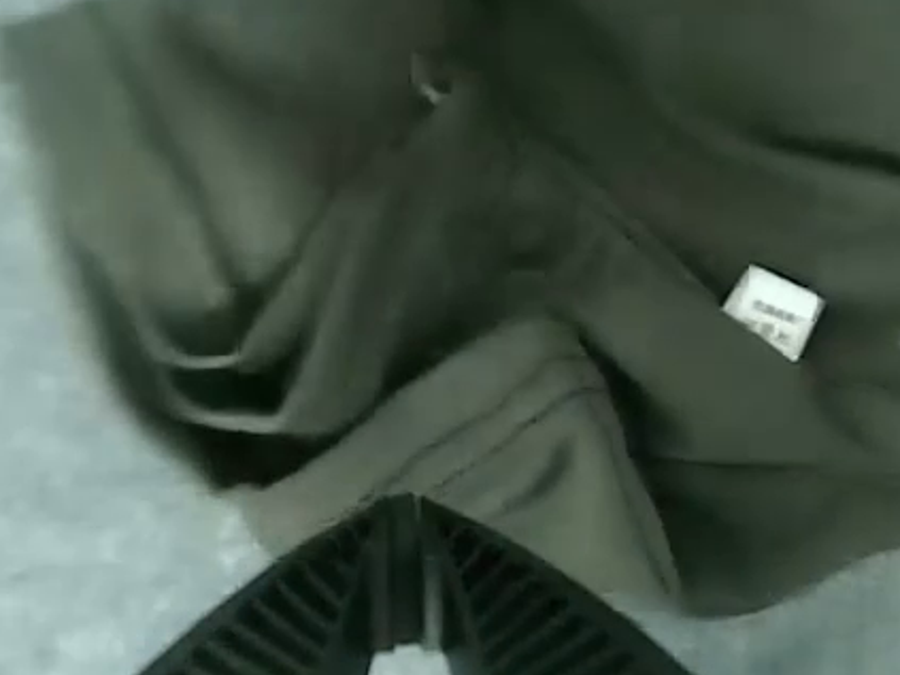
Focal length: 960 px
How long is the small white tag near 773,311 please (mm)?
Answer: 16 mm
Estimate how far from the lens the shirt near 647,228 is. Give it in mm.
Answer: 179 mm
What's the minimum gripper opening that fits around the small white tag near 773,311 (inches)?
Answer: 0.4 in
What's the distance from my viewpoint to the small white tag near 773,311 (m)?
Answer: 0.175 m
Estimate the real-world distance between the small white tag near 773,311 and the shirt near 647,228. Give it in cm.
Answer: 2.7 cm
